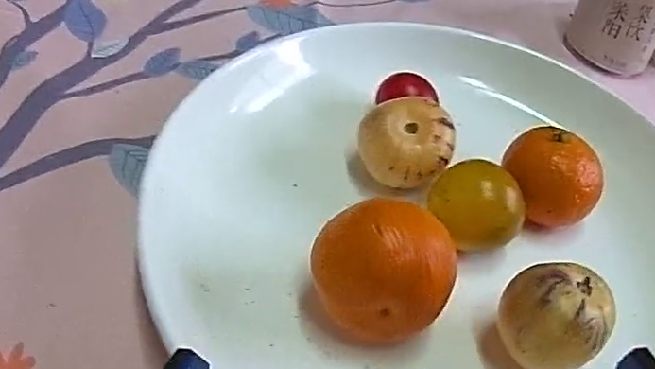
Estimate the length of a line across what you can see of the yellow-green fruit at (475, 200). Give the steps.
Real size ~ 3.7 cm
Edges: (449, 166), (507, 242)
Size in the image = sqrt((507 - 449)**2 + (242 - 166)**2) = 96 px
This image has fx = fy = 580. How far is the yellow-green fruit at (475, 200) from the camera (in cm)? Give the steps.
Distance from the camera = focal length * real size / size in the image = 580 * 3.7 / 96 = 22.4 cm
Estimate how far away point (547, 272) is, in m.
0.19
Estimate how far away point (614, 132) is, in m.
0.30
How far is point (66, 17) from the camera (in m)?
0.30
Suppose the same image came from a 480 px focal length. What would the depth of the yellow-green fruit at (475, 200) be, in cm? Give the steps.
Distance from the camera = focal length * real size / size in the image = 480 * 3.7 / 96 = 18.5 cm
